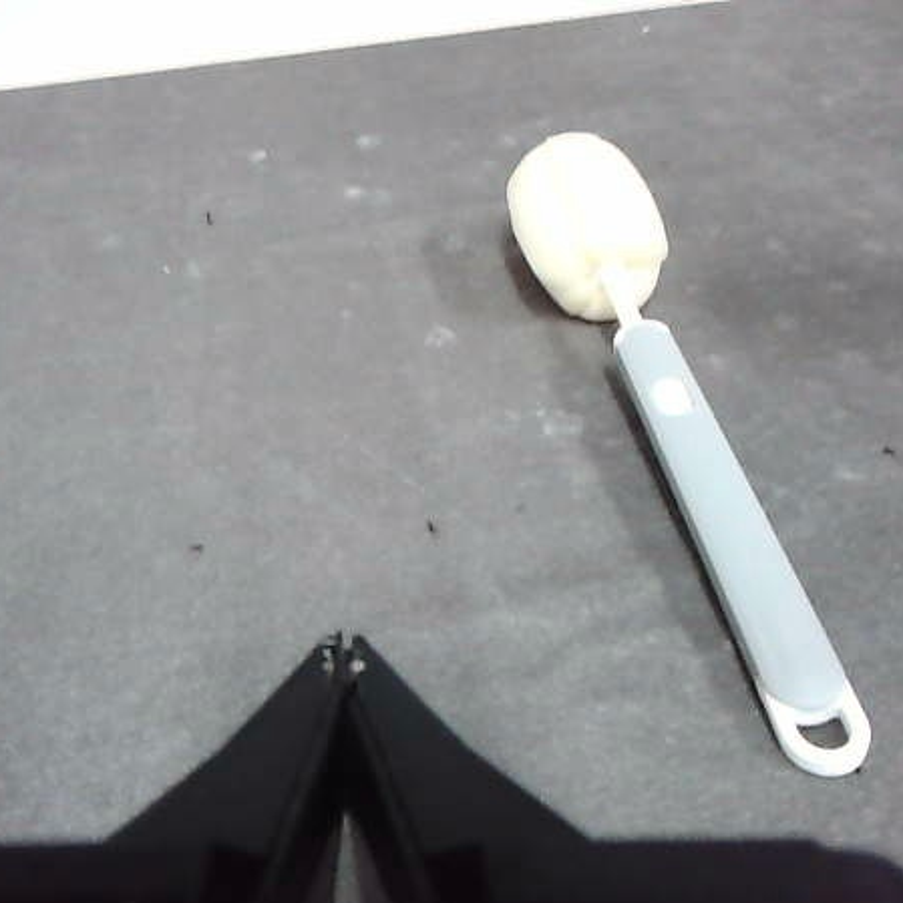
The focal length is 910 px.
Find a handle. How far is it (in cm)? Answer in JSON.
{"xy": [795, 668], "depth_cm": 21.5}
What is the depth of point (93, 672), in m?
0.25
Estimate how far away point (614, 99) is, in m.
0.55
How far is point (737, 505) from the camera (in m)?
0.25
